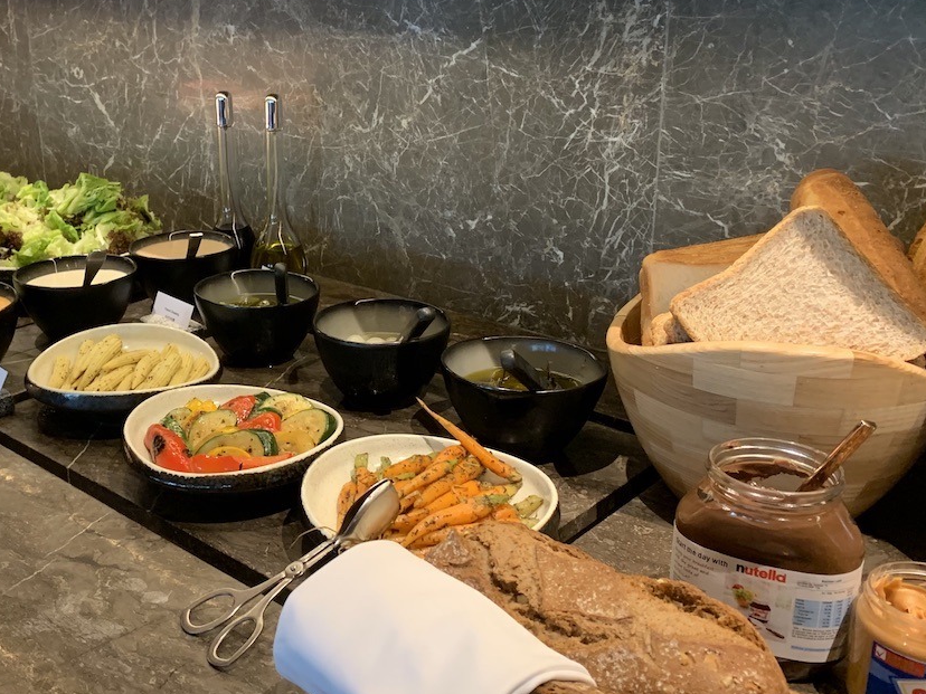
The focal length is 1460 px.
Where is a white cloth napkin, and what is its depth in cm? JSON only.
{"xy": [410, 657], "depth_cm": 87.0}
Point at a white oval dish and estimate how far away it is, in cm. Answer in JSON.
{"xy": [400, 448], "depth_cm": 133.0}
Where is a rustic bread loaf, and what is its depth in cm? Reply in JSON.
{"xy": [634, 635], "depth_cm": 90.2}
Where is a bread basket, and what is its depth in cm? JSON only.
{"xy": [775, 402], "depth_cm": 109.6}
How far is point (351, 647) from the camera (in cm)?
89.1
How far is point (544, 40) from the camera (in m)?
1.522
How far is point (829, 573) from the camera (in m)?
0.980
